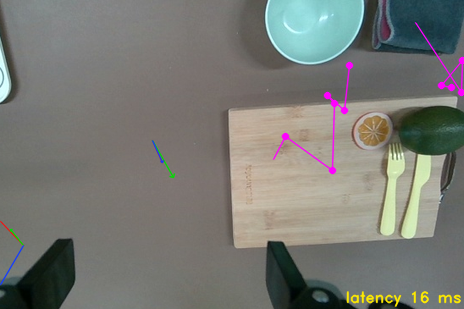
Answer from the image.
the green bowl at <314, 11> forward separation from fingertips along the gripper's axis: 11.6 inches
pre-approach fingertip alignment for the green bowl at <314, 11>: right: 6.8 inches; up: 7.3 inches
